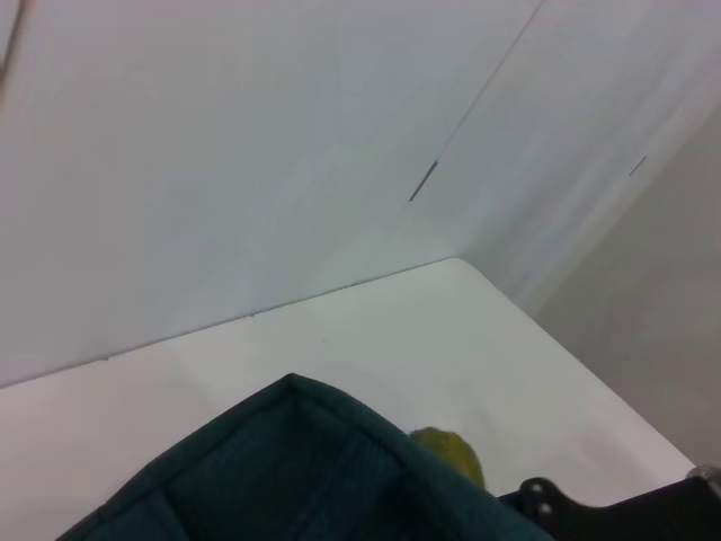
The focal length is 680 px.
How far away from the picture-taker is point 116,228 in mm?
358

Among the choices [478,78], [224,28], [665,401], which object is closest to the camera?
[224,28]

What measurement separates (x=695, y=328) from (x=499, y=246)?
0.86m

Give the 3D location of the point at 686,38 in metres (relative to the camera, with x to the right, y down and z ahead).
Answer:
(0.405, -0.286, 0.842)

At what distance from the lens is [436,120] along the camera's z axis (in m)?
0.53

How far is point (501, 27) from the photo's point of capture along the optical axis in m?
0.49

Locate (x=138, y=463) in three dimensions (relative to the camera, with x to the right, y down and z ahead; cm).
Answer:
(-12.4, 10.9, 39.7)

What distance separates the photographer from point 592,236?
4.924 ft

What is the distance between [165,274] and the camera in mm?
419

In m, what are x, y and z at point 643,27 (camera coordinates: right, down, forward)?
(0.293, -0.250, 0.702)

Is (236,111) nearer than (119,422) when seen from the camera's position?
Yes

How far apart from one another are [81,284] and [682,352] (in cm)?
154.5

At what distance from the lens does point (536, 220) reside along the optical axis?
1010mm

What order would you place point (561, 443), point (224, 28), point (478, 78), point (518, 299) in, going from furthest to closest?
point (518, 299), point (561, 443), point (478, 78), point (224, 28)

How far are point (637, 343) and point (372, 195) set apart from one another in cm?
131.3

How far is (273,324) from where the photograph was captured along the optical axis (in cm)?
56.0

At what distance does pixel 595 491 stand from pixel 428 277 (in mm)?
276

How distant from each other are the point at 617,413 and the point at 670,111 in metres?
0.58

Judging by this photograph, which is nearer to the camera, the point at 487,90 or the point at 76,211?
the point at 76,211

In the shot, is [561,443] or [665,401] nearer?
[561,443]

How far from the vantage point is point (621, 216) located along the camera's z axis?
5.238 ft

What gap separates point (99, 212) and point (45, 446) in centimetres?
13.5

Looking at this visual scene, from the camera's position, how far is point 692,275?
1.56 metres
